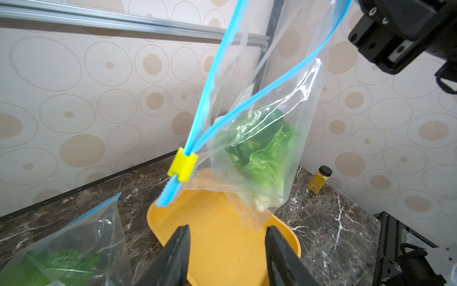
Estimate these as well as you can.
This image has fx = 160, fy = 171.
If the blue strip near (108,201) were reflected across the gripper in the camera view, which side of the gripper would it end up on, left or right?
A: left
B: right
B
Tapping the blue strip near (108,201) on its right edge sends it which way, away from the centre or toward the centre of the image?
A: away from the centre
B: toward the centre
A
